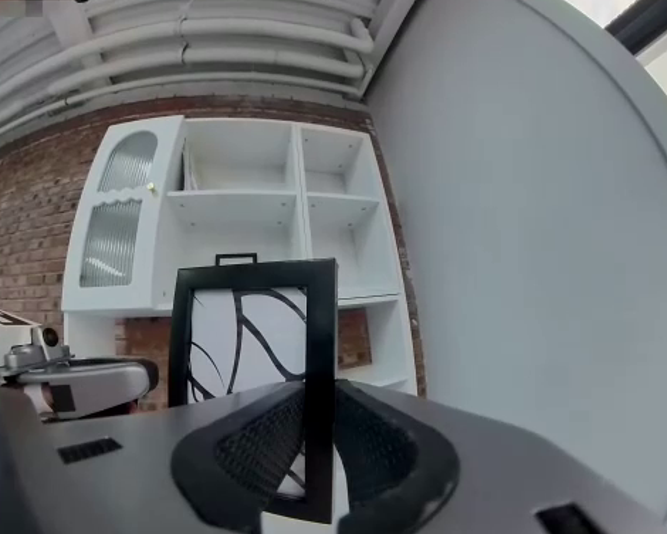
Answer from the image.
Prompt: The surface at (168, 208) and the surface at (311, 313): which of them is farther from the lens?
Response: The surface at (168, 208)

Prompt: How far away does the surface at (369, 139) sit from the point where this was shot?
Response: 81.2 centimetres

Prompt: What's nearer the camera in this picture, the surface at (332, 166) or the surface at (487, 202)?
Response: The surface at (487, 202)

